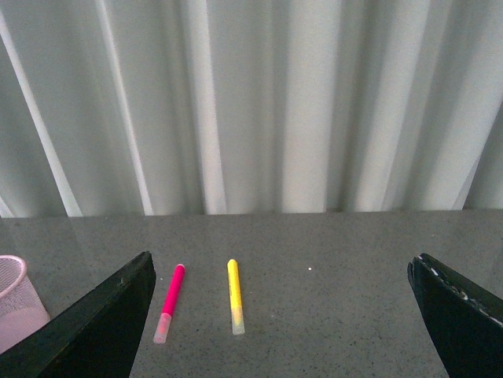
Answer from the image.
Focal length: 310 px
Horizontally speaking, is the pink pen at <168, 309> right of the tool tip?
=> no
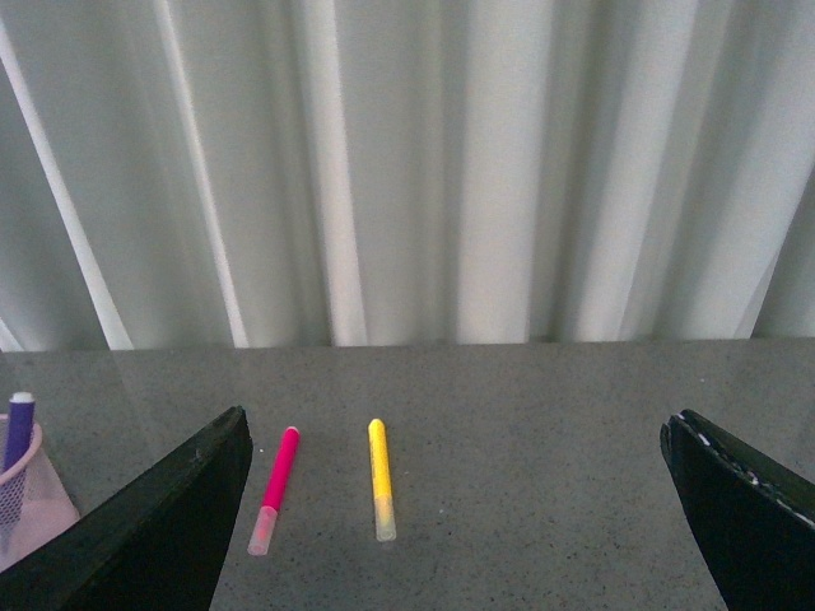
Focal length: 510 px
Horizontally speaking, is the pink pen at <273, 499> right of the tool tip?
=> no
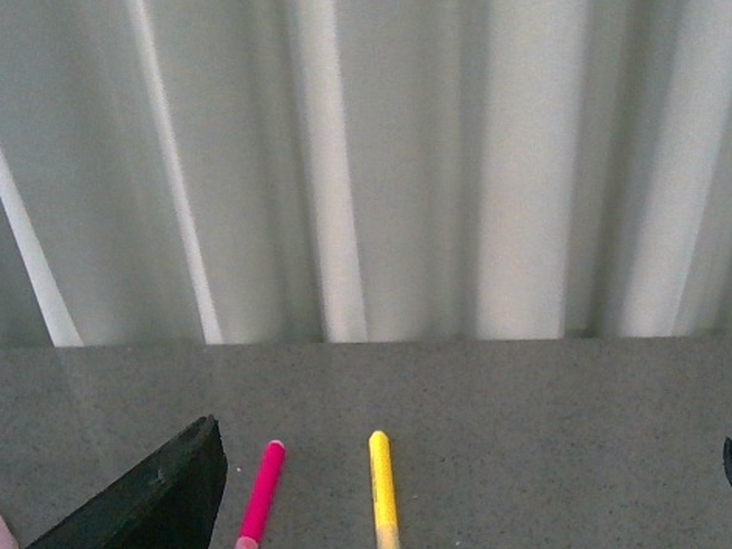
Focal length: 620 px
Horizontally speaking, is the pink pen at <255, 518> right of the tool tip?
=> no
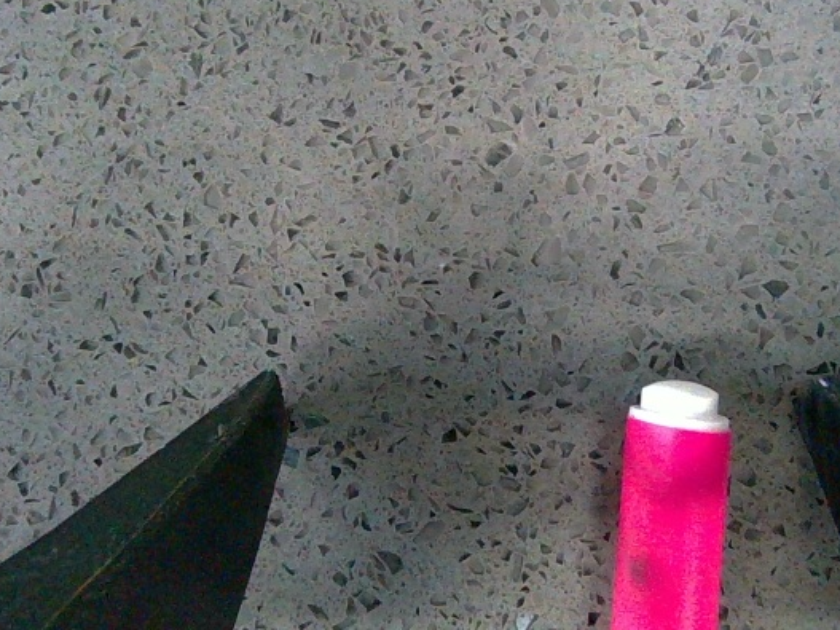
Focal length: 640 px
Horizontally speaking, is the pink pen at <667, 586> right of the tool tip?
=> yes
